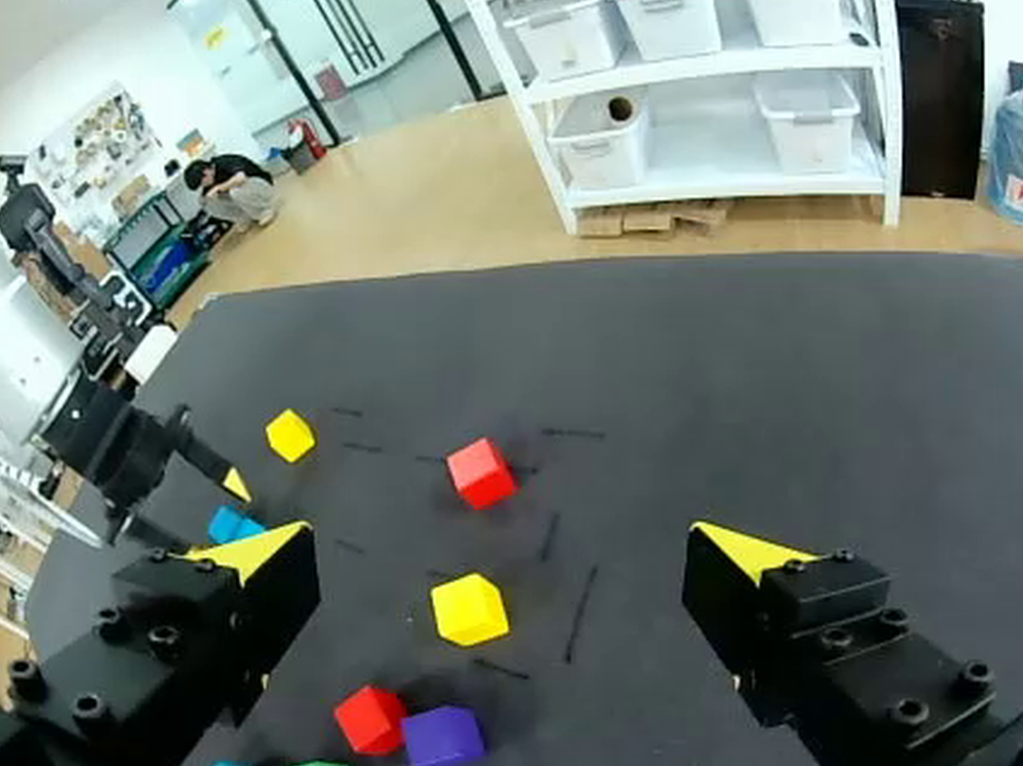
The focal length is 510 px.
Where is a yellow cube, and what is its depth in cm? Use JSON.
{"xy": [467, 605], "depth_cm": 25.1}
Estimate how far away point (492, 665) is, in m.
0.251
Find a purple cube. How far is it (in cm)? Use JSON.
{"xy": [446, 733], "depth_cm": 20.3}
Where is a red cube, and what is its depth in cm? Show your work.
Location: (480, 472)
Edges: (467, 448), (495, 504)
Apparent span = √((495 − 467)² + (504 − 448)²) = 63 px
Actual span ≈ 4.2 cm
Depth = focal length × actual span / apparent span = 510 × 4.2 / 63 = 34.0 cm
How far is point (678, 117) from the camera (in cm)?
179.3
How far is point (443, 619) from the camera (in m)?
0.250
